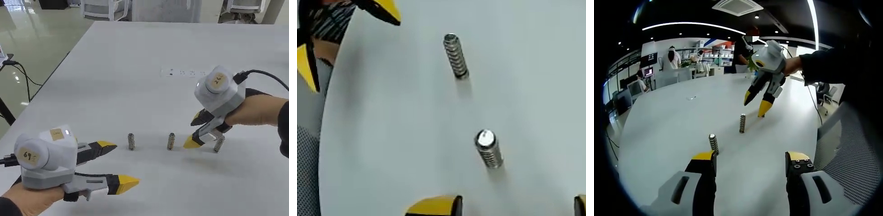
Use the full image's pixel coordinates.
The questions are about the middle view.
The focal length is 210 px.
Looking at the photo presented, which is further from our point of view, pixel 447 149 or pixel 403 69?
pixel 403 69

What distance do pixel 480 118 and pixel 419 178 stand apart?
0.084 meters

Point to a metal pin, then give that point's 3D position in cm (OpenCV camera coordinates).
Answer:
(486,138), at (3.0, 2.1, 13.9)

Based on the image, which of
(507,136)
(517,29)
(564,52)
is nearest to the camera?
(507,136)

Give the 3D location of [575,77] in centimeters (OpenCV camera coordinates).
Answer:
(14.6, -3.5, 20.0)

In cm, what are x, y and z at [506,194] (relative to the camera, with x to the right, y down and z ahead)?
(5.1, 7.3, 16.1)

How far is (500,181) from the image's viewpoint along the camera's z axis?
16.9cm

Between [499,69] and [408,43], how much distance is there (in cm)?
14.6

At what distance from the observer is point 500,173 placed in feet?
0.564

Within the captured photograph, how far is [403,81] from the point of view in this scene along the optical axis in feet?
0.863

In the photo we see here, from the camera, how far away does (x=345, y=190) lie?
0.683ft

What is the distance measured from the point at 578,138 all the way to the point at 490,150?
0.312ft

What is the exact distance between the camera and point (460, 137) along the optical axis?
0.202 metres

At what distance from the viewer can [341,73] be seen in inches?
12.44

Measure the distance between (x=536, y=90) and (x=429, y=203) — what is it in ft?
0.539

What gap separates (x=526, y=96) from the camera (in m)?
0.205

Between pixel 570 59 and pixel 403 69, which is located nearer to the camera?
pixel 570 59

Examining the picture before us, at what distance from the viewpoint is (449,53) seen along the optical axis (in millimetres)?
205
